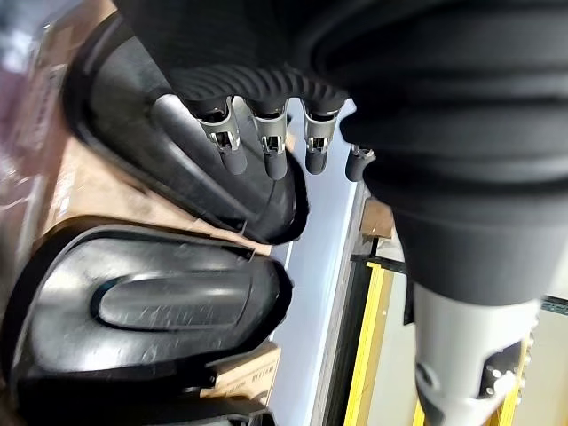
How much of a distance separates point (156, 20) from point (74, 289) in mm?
231

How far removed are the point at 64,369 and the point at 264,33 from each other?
285 mm

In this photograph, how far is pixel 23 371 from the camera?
0.200 m

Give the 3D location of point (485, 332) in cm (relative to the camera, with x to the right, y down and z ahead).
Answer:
(4.1, 2.2, 5.8)

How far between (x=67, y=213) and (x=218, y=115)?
0.561 ft

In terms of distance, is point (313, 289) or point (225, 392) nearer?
point (225, 392)

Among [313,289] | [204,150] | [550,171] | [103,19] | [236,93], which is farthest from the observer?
[313,289]

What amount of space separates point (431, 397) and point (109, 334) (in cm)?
27.2

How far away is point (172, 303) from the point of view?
296 millimetres

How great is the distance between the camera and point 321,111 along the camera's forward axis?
0.128m

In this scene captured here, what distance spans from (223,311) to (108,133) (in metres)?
0.233

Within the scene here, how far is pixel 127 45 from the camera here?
0.216m

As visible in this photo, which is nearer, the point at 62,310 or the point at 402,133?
the point at 402,133

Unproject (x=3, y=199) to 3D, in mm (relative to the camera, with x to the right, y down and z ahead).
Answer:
(-260, -27, 250)

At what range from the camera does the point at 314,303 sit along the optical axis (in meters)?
0.504

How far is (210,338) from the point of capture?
34.3cm

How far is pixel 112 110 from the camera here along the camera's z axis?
216 millimetres

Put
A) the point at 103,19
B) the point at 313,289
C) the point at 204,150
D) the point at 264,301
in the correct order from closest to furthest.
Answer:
the point at 103,19, the point at 204,150, the point at 264,301, the point at 313,289

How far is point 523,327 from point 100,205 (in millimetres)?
275

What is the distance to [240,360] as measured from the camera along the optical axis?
1.168 ft

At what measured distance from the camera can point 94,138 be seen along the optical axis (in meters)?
0.204

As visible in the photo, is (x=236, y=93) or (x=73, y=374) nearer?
(x=236, y=93)

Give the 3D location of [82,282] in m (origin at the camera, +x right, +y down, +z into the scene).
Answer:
(-0.169, 0.044, 0.227)
